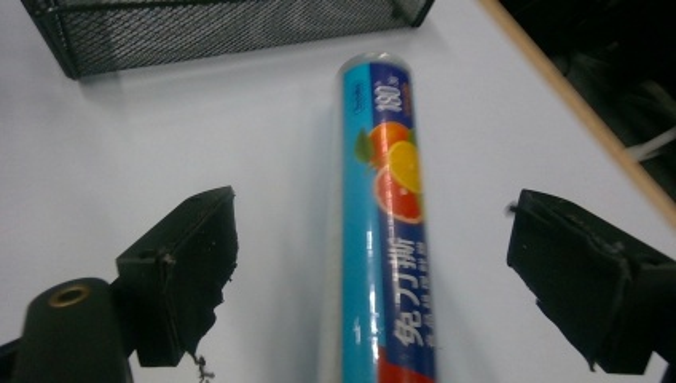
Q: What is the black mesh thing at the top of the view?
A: A mesh basket or tray
Q: From where the camera sits, does the point at (487, 77) lie nearer than the point at (584, 32)? (yes/no)
A: yes
Q: Would you say the roll at (386, 240) or the point at (533, 310) is farther from the camera?
A: point at (533, 310)
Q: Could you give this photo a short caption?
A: Fruit-decorated roll between black gripper jaws
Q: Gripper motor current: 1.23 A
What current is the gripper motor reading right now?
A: 1.23 A
Q: is the point at (538, 335) closer than 390 millimeters to the camera
(yes/no)
A: yes
Q: What's the straight distance from the point at (584, 32) over to the point at (386, 241) in millimeters? Leave out the unit.
A: 2056
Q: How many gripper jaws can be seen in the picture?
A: Two gripper jaws can be seen.
